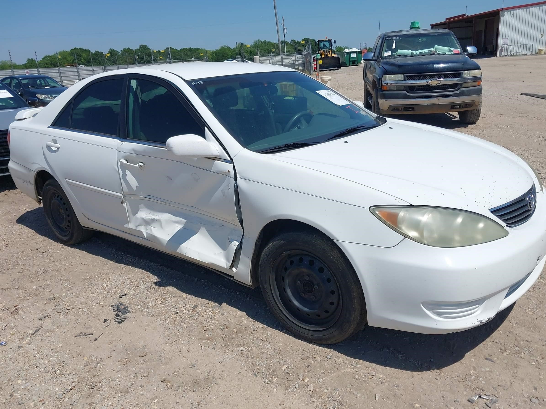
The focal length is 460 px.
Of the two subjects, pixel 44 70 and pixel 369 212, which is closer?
pixel 369 212

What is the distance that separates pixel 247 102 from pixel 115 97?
123 cm

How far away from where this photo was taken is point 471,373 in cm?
252

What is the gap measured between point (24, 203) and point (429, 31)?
8.25m

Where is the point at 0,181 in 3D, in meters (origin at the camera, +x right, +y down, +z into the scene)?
(-4.57, -0.38, 7.70)

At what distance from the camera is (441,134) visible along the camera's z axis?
3.53 metres

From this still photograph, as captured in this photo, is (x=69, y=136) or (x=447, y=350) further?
(x=69, y=136)

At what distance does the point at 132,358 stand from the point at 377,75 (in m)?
7.24

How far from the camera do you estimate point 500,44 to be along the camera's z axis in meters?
37.4

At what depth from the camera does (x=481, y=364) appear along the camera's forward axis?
2.58 meters

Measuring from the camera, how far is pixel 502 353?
266cm

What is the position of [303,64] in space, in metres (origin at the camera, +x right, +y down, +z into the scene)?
(1.99, -9.07, 29.64)

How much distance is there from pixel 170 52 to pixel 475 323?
94.9ft

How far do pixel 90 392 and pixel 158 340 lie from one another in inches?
21.1

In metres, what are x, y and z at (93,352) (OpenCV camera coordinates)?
(-1.15, 0.95, 2.95)

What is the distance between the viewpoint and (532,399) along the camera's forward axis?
7.55ft

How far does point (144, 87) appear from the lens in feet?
11.8

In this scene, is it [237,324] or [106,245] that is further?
[106,245]

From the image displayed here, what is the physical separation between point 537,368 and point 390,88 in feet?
21.3

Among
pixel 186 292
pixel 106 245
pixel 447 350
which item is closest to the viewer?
pixel 447 350

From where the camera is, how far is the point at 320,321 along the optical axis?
278 centimetres

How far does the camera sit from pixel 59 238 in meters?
4.71

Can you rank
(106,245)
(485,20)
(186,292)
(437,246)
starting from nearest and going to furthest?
1. (437,246)
2. (186,292)
3. (106,245)
4. (485,20)
